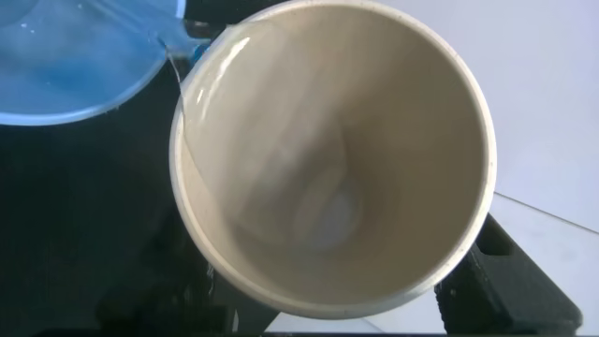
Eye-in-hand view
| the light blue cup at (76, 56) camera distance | 11 cm |
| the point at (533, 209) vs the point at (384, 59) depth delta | 30 cm |
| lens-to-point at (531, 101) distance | 39 cm |
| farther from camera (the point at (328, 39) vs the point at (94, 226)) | The point at (94, 226) |
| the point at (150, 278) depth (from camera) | 7 cm |
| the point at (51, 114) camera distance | 8 cm |
